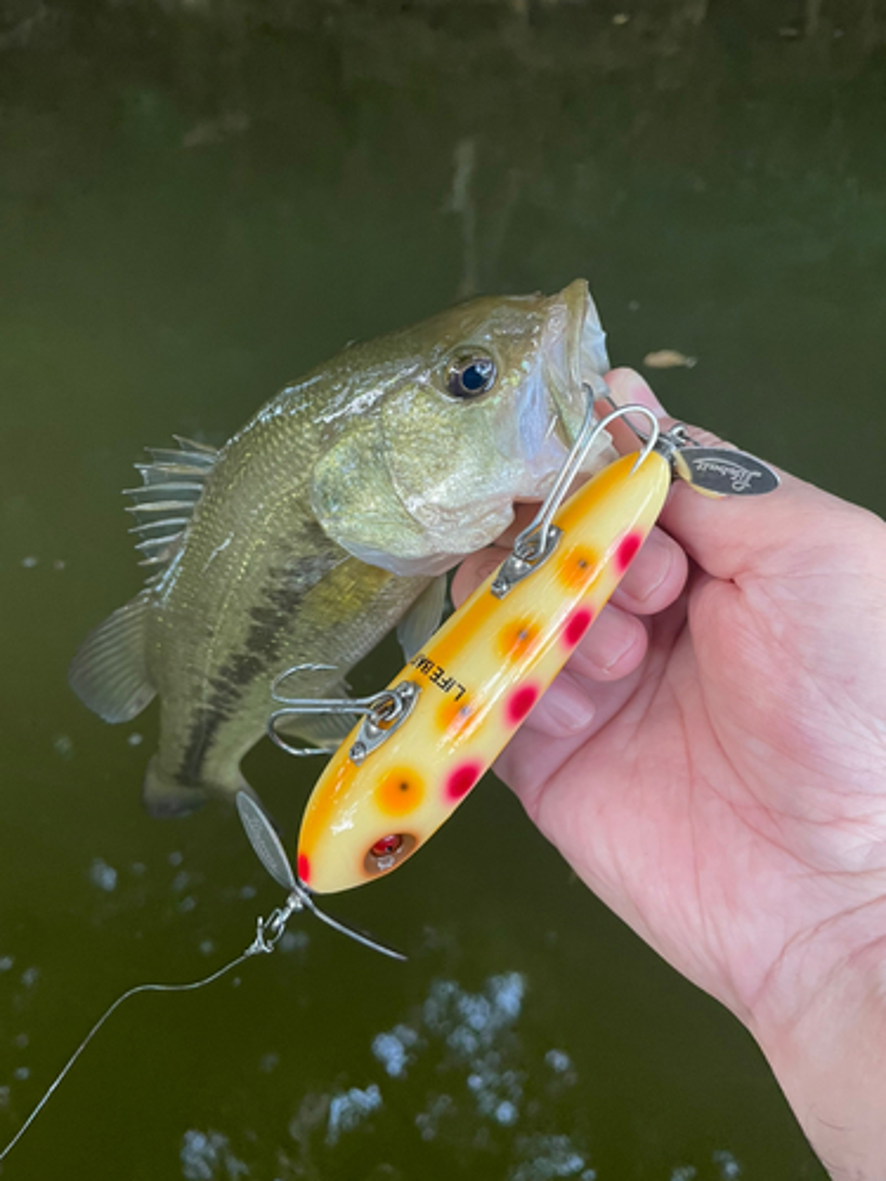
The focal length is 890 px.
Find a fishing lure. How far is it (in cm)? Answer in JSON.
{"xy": [492, 657], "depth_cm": 17.1}
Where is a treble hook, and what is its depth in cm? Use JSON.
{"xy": [570, 471], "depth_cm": 17.7}
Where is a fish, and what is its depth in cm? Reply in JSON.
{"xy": [334, 525], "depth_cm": 22.0}
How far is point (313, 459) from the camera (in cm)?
21.9
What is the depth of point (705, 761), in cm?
21.4
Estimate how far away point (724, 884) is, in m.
0.202
